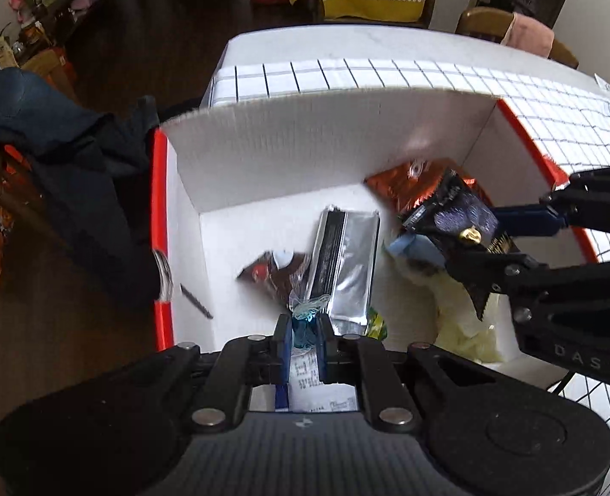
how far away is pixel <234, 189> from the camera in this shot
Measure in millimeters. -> 256 millimeters
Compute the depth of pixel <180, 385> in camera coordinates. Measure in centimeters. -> 7.1 centimeters
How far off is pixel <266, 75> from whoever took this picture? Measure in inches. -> 14.5 inches
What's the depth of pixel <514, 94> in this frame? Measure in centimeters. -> 39.4 centimeters
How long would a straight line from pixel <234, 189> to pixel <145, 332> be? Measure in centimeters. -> 86.4 centimeters
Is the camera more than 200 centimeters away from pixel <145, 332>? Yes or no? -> no
